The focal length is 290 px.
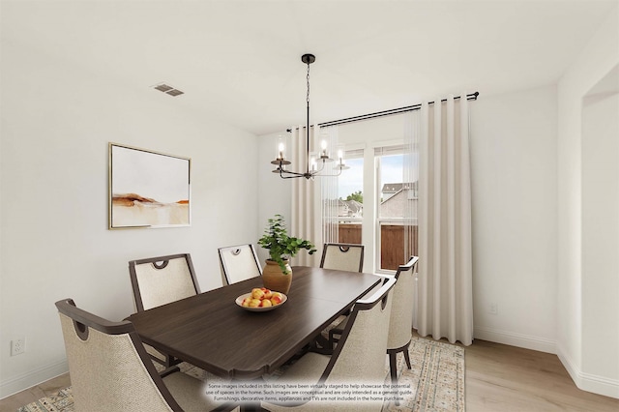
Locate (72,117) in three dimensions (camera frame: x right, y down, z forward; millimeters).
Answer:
(-2063, -769, 2500)

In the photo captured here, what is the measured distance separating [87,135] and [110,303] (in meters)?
1.56

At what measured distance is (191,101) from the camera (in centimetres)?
326

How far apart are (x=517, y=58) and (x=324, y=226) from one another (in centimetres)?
269

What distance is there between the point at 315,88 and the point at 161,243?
7.79 ft

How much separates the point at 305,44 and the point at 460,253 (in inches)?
99.7

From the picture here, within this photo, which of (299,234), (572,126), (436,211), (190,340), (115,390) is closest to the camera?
(115,390)

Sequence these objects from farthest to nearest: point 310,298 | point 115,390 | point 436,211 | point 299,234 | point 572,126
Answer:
point 299,234 → point 436,211 → point 572,126 → point 310,298 → point 115,390

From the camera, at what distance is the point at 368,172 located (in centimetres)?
380

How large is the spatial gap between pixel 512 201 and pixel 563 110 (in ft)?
3.06

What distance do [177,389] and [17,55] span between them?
2.71m

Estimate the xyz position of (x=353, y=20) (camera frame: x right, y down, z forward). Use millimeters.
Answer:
(290, -1222, 1898)

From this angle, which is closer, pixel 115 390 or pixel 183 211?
pixel 115 390

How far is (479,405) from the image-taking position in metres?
2.01

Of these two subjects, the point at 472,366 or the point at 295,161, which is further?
the point at 295,161

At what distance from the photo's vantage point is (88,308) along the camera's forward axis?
258 cm

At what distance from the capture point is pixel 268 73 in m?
2.62

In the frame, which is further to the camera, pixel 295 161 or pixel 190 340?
pixel 295 161

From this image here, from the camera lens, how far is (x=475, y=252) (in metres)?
3.15

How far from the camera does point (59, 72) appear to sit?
2424 mm

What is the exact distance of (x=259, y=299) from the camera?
1709 millimetres

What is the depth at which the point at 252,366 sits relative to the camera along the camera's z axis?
1.09 meters

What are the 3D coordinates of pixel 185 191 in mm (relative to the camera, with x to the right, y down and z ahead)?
(-1502, -181, 3477)
